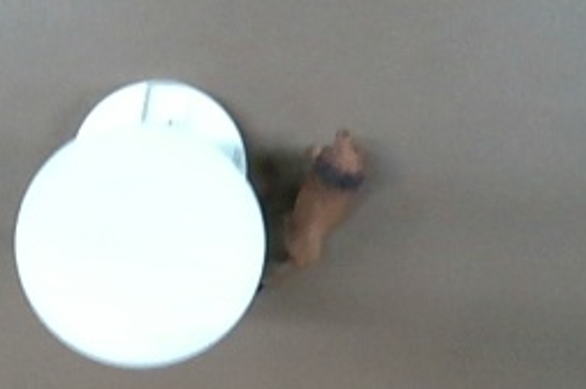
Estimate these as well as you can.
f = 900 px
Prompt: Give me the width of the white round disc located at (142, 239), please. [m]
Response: 0.116

